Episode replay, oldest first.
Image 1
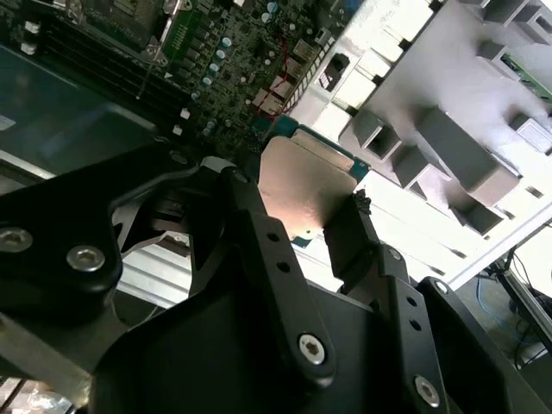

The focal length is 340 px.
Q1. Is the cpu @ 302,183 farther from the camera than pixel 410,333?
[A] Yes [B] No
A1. A

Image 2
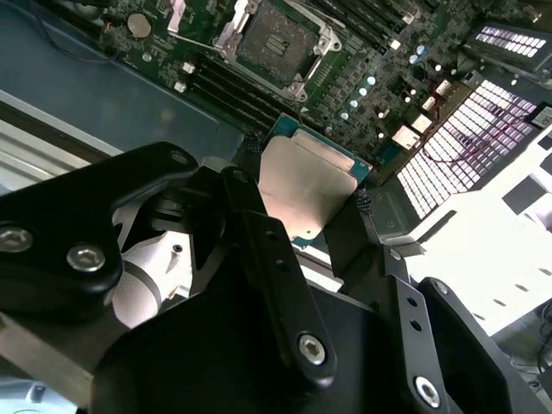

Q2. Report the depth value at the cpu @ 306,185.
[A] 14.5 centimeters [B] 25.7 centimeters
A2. A

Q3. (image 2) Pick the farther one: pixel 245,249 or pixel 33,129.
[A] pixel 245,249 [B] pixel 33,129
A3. B

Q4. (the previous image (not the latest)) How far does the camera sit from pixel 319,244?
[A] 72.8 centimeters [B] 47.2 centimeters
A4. B

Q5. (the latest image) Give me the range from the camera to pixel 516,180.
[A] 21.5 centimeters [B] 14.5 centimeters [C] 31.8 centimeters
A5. A

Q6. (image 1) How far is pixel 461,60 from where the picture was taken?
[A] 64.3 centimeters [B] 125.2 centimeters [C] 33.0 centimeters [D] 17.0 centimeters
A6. C

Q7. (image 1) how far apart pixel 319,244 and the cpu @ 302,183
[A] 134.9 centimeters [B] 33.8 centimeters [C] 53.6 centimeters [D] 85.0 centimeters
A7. B

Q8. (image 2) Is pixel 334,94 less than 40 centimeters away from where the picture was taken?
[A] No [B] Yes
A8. B

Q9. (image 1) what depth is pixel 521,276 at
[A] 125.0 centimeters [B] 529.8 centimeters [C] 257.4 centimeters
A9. A

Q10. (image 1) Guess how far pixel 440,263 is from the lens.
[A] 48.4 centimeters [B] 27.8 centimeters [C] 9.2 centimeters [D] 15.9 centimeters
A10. A

